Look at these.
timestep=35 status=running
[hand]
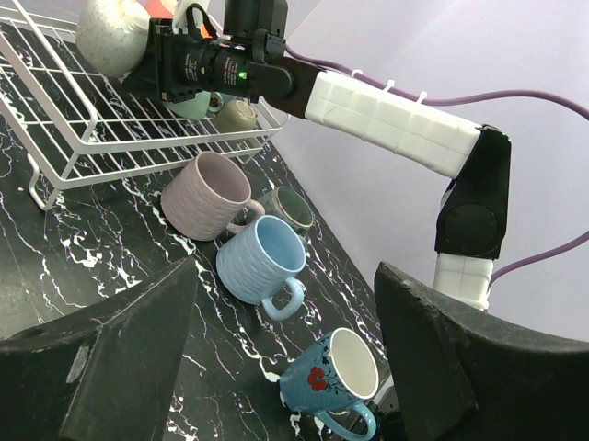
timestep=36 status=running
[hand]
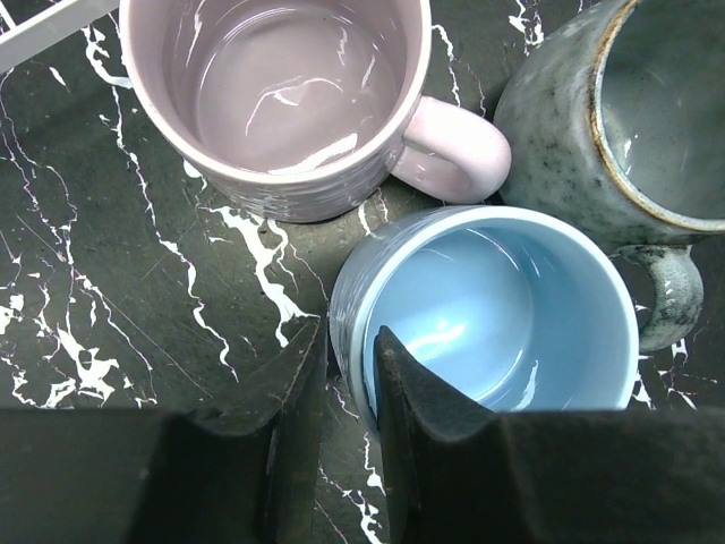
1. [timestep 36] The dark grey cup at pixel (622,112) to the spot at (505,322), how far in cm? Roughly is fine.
11
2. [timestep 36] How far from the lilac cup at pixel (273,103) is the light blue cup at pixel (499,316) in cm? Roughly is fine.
14
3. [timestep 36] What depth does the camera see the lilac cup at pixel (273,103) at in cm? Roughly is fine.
20
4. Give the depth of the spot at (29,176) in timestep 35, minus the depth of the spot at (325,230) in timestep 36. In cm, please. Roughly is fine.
17
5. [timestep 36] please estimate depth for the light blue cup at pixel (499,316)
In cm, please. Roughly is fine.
20
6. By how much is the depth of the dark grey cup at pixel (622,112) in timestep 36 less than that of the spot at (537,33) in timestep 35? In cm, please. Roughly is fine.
39
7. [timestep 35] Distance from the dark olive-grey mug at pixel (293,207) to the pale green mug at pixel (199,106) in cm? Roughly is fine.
22
